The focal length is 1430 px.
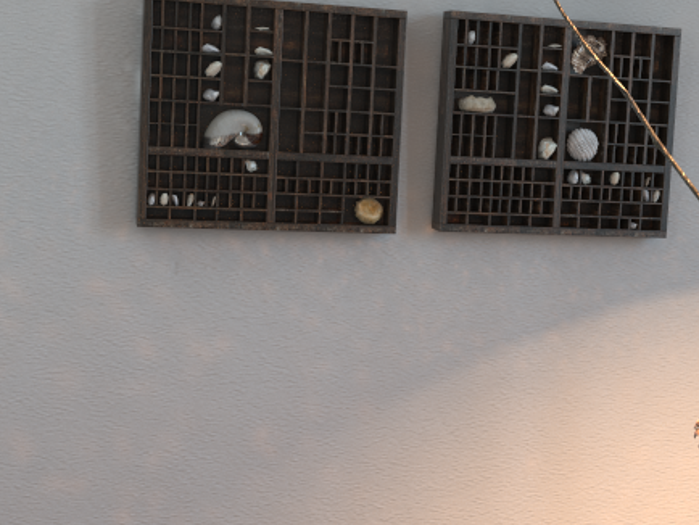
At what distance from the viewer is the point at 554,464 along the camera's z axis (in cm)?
284

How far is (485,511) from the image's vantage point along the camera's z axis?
282cm

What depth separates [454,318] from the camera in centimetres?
278

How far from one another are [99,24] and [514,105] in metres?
0.77

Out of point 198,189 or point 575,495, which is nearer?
point 198,189

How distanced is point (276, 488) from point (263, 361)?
9.6 inches

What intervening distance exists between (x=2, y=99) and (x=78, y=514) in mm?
755

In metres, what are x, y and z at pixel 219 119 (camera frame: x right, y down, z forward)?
(-0.23, -0.26, 2.60)

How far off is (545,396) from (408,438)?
0.94 ft

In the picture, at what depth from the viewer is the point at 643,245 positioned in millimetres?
2837

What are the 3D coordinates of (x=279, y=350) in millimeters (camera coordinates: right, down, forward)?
(-129, 164, 2717)

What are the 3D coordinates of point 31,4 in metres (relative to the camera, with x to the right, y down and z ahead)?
(-0.55, -0.45, 2.58)

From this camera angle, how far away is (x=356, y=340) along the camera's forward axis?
2.74m

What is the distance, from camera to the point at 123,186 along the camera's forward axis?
2.64 metres

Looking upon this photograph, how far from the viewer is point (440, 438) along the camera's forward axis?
2.79 metres

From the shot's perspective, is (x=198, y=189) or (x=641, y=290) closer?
(x=198, y=189)

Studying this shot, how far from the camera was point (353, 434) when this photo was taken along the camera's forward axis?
2.76 m

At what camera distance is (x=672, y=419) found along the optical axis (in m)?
2.88

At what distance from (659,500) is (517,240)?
62 cm

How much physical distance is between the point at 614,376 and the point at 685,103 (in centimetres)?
57
